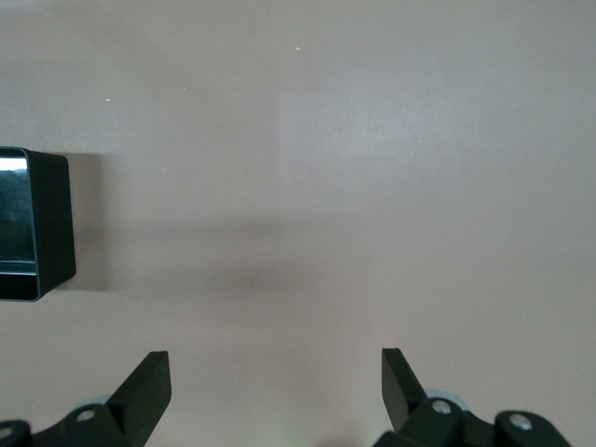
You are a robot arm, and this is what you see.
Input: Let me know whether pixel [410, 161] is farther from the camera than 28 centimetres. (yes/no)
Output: Yes
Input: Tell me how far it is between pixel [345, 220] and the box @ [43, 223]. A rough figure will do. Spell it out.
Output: Forty-nine centimetres
